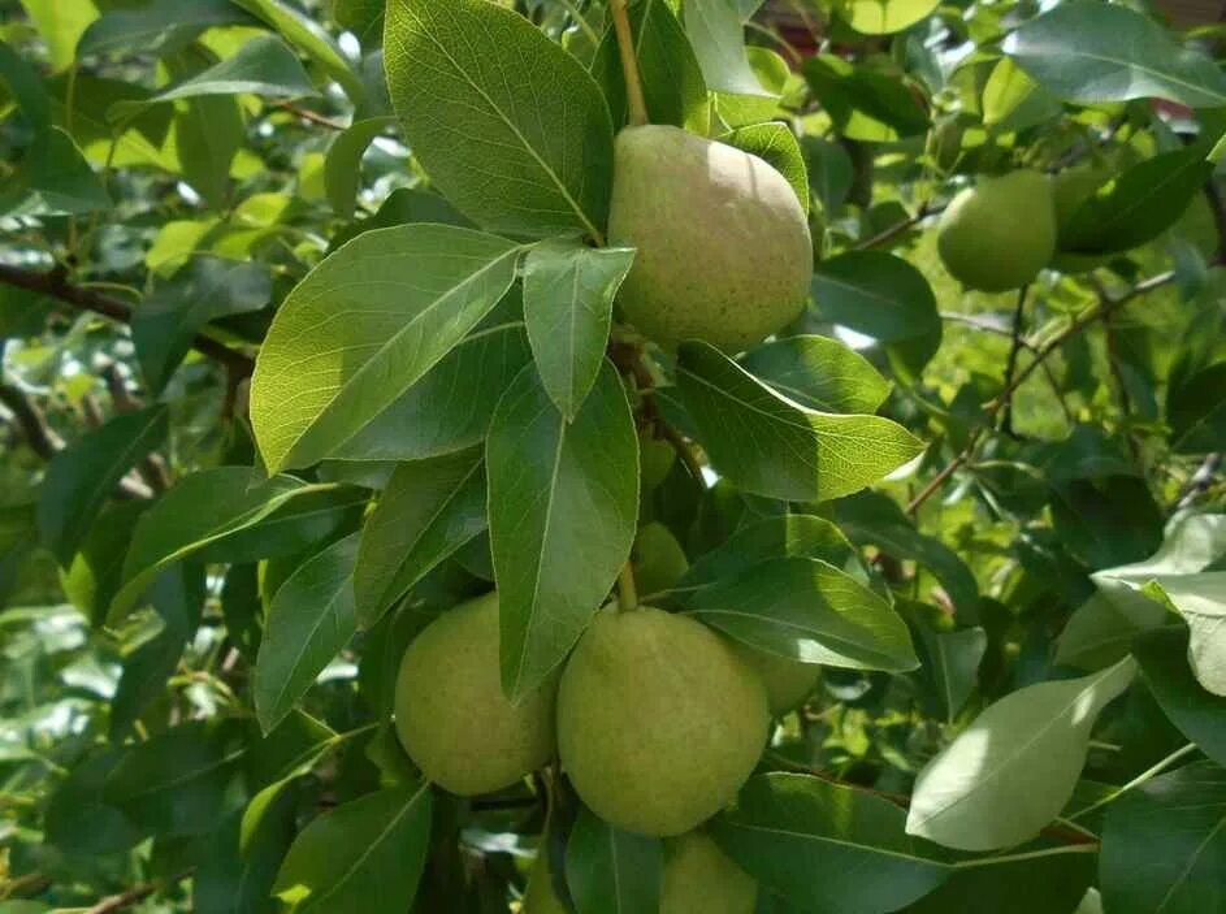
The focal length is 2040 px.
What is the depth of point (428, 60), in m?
0.51
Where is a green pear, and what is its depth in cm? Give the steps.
Pixel: (657, 722)
Opposite edges: (633, 610), (683, 831)
Apparent size = sqrt((683 - 633)^2 + (831 - 610)^2) = 227 px
Actual size: about 6.2 cm
Depth = focal length * actual size / apparent size = 2040 * 6.2 / 227 = 55.7 cm
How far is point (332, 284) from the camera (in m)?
0.49
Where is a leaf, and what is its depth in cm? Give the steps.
Pixel: (557, 519)
Opposite edges: (531, 691), (606, 363)
Apparent size = sqrt((606 - 531)^2 + (691 - 363)^2) = 336 px
Actual size: about 8.5 cm
Depth = focal length * actual size / apparent size = 2040 * 8.5 / 336 = 51.6 cm
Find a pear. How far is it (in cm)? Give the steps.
Pixel: (705, 239)
Opposite edges: (632, 128), (767, 336)
Apparent size = sqrt((767 - 632)^2 + (336 - 128)^2) = 248 px
Actual size: about 6.5 cm
Depth = focal length * actual size / apparent size = 2040 * 6.5 / 248 = 53.5 cm
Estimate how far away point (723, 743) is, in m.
0.55
